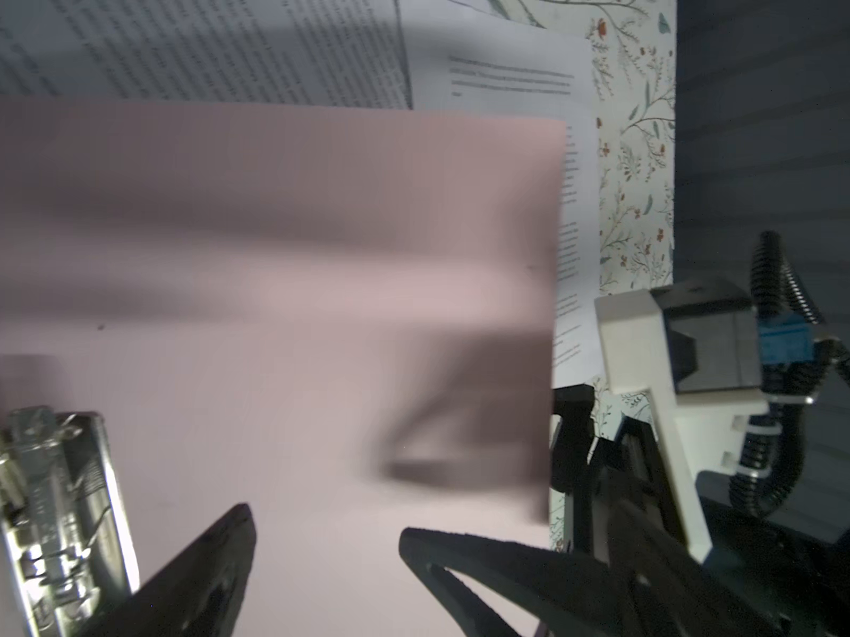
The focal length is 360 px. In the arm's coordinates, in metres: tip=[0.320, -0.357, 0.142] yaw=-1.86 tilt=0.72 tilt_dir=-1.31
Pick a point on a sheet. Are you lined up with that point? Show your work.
Sheet: at (484, 65)
Where the gripper would land if it went straight down: (323, 430)
Offset right in the picture ~ 0.139 m
Offset up in the picture ~ 0.198 m
Picture right, in the arm's axes = (cos(yaw), sin(yaw)) = (cos(-1.86), sin(-1.86)) = (-0.285, -0.958)
Picture up, in the arm's axes = (-sin(yaw), cos(yaw)) = (0.958, -0.285)
Move = offset right * picture right + offset up * picture up = 0.139 * (-0.285, -0.958) + 0.198 * (0.958, -0.285) = (0.150, -0.190) m
Goal = tip + move = (0.320, -0.357) + (0.150, -0.190) = (0.470, -0.547) m
Length of the move = sqrt(0.150**2 + (-0.190)**2) = 0.242 m
Lined up (within 0.02 m)? 0.242 >= 0.02, so no
